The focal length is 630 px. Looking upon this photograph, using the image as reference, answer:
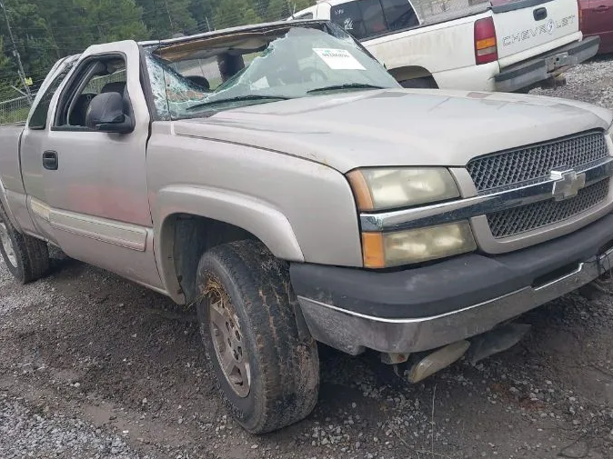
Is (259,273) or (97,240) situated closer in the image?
(259,273)

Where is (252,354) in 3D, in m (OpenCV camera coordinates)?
(-0.23, 0.53, 2.63)

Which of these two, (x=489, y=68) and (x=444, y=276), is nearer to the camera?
(x=444, y=276)

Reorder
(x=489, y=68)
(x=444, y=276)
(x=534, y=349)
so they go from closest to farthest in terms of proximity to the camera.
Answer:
1. (x=444, y=276)
2. (x=534, y=349)
3. (x=489, y=68)

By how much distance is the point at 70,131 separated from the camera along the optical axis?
3.97 m

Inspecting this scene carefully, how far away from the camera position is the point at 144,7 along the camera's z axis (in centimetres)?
5397

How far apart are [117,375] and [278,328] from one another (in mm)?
1591

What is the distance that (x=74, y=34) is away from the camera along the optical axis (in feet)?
178

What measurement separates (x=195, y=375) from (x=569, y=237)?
2118mm

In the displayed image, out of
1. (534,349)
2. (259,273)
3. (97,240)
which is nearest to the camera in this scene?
(259,273)

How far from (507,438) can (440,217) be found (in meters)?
1.03

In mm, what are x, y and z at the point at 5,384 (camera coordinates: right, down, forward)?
(-1886, 976, 3870)

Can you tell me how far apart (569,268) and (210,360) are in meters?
1.73

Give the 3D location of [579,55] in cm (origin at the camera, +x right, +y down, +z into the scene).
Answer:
(312, -199, 727)

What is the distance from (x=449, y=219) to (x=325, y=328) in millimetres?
620

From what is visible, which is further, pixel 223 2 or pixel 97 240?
pixel 223 2

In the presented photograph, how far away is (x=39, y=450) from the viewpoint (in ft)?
10.2

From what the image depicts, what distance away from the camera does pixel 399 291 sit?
220cm

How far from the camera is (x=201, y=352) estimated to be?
3.82m

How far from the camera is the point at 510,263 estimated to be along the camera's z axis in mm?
2388

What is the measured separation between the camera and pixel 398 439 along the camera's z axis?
275 centimetres

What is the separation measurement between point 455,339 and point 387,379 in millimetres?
978

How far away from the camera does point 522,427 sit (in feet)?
8.81
